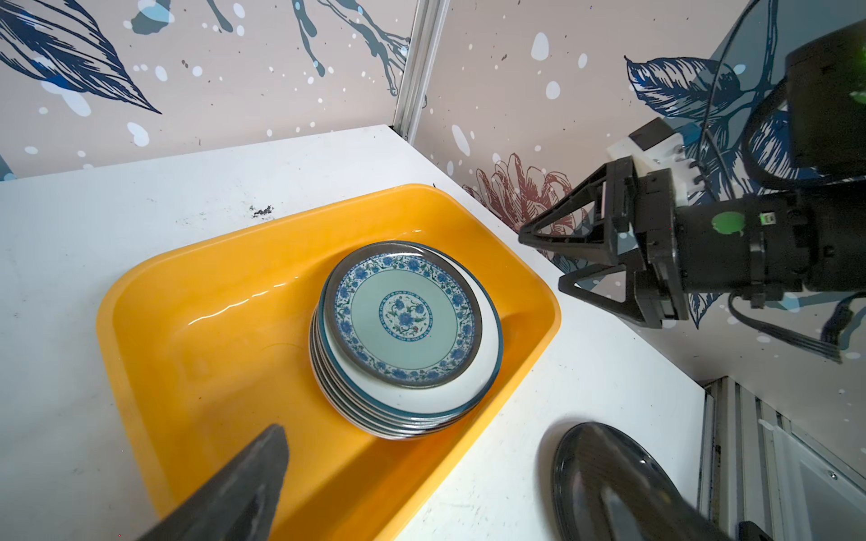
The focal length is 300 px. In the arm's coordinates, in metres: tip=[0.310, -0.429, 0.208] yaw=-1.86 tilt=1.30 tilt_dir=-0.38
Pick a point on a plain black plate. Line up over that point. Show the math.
Plain black plate: pixel (571, 494)
Spot straight below the gripper: (352, 532)
Gap right in the picture ≈ 0.190 m
Gap up in the picture ≈ 0.031 m
Picture right, in the arm's axes = (cos(yaw), sin(yaw)) = (cos(-1.86), sin(-1.86)) = (-0.285, -0.958)
Picture up, in the arm's axes = (-sin(yaw), cos(yaw)) = (0.958, -0.285)
Move = gap right × picture right + gap up × picture up = 0.190 × (-0.285, -0.958) + 0.031 × (0.958, -0.285) = (-0.024, -0.191) m
New position = tip + move = (0.310, -0.429) + (-0.024, -0.191) = (0.286, -0.620) m
Distance to move = √((-0.024)² + (-0.191)²) = 0.193 m
Already lined up (within 0.02 m)? 0.193 ≥ 0.02, so no
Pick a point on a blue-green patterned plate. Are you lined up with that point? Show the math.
Blue-green patterned plate: pixel (405, 318)
Spot straight below the gripper: (352, 532)
Gap right in the picture ≈ 0.018 m
Gap up in the picture ≈ 0.148 m
Picture right, in the arm's axes = (cos(yaw), sin(yaw)) = (cos(-1.86), sin(-1.86)) = (-0.285, -0.958)
Picture up, in the arm's axes = (-sin(yaw), cos(yaw)) = (0.958, -0.285)
Move = gap right × picture right + gap up × picture up = 0.018 × (-0.285, -0.958) + 0.148 × (0.958, -0.285) = (0.137, -0.059) m
New position = tip + move = (0.310, -0.429) + (0.137, -0.059) = (0.447, -0.488) m
Distance to move = √(0.137² + (-0.059)²) = 0.149 m
Lined up (within 0.02 m)? 0.149 ≥ 0.02, so no
